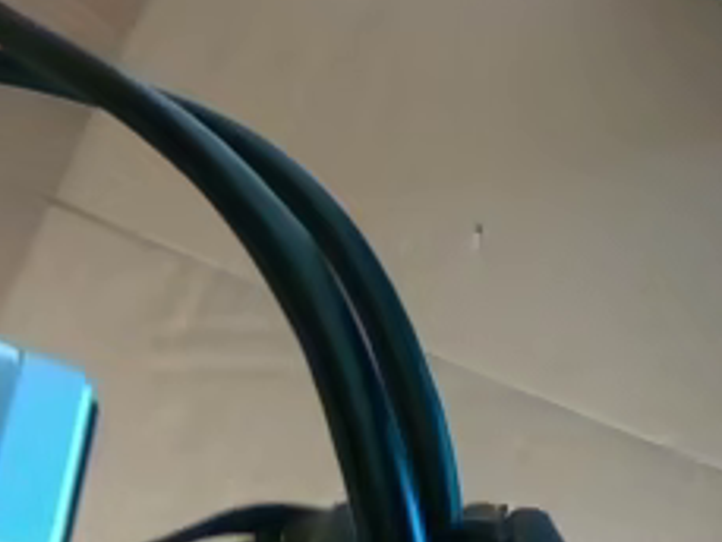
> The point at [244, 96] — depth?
about 946 mm
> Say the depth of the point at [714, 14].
about 915 mm
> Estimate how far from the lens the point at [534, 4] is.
about 931 mm
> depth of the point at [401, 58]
about 938 mm
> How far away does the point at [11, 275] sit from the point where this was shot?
about 931 mm
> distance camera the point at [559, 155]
about 916 mm
